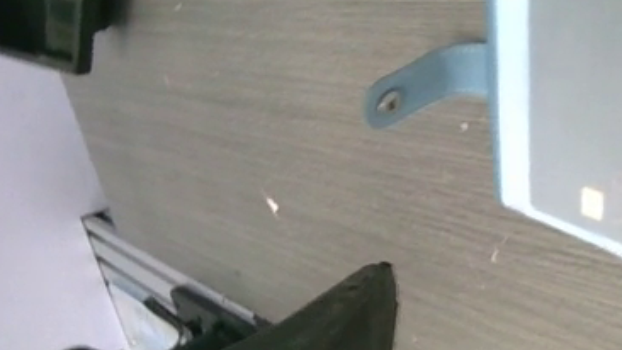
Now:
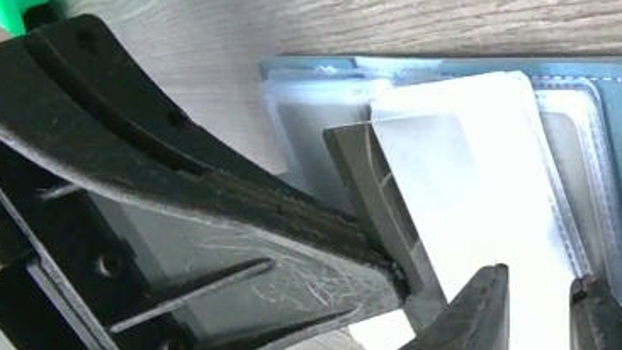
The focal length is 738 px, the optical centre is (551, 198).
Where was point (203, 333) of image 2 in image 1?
moved
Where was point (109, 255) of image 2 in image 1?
moved
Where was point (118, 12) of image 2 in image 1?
out of view
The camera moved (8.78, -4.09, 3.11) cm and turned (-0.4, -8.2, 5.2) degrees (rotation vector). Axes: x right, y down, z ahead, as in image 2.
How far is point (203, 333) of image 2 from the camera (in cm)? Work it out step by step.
Same point in image 1: it moved, so can't triangulate
Depth ≈ 20.5 cm
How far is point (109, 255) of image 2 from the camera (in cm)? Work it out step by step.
Same point in image 1: it moved, so can't triangulate
Depth ≈ 19.0 cm
